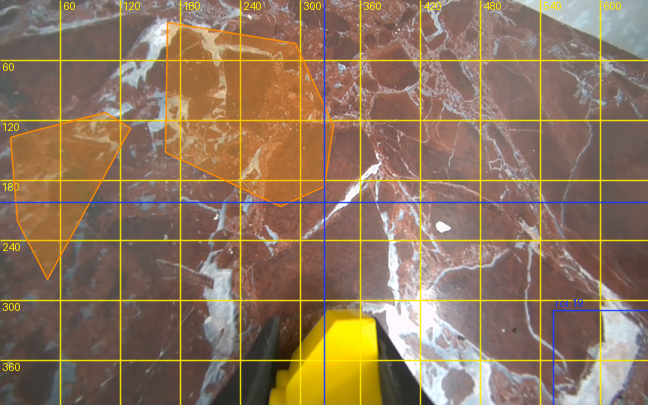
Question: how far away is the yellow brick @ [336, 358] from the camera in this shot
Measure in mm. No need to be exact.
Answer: Around 79 mm.

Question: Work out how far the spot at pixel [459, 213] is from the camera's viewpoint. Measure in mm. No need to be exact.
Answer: Estimated at 123 mm.

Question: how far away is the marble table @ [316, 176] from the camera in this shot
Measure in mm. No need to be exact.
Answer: 122 mm.

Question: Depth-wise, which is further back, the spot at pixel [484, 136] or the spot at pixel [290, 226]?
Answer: I think the spot at pixel [484, 136].

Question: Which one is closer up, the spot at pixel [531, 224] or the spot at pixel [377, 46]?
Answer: The spot at pixel [531, 224] is in front.

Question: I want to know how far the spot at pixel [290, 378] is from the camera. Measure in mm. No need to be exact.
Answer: The depth is 77 mm.

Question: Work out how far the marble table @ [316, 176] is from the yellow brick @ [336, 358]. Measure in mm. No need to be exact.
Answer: They're about 78 mm apart.

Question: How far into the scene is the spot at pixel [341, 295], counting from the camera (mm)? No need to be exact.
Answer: 106 mm from the camera.

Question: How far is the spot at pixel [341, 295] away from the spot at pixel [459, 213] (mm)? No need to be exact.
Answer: Roughly 77 mm in a straight line.

